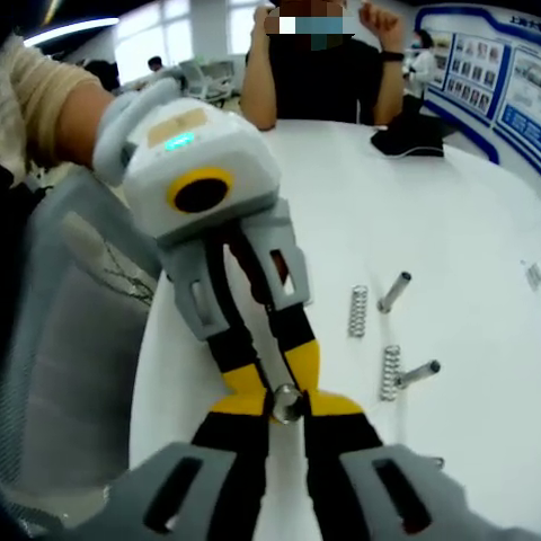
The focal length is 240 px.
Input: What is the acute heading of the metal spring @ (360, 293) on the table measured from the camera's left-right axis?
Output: Approximately 73°.
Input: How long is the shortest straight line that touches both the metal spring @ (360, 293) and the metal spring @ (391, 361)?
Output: Approximately 25 mm.
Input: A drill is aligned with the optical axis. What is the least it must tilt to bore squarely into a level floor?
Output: Approximately 36°.
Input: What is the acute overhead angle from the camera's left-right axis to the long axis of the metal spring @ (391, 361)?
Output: Approximately 74°.
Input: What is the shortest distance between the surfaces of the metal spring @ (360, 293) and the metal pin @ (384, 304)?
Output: Approximately 12 mm.
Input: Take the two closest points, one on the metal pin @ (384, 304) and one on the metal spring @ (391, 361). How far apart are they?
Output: Approximately 37 mm.
